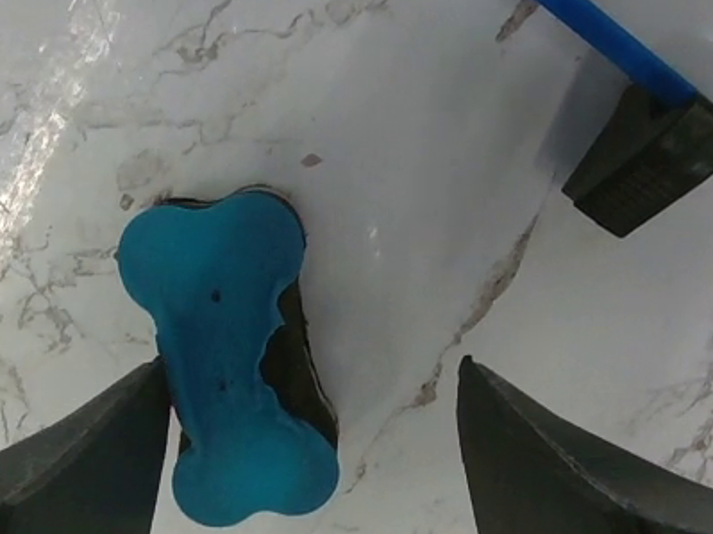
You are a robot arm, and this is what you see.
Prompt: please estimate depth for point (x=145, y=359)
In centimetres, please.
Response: 16 centimetres

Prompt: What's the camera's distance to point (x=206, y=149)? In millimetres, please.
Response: 155 millimetres

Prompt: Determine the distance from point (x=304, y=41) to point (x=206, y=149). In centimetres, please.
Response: 3 centimetres

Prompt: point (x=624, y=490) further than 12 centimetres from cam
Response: no

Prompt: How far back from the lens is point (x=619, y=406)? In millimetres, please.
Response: 180 millimetres

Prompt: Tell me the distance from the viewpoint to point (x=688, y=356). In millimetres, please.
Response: 179 millimetres

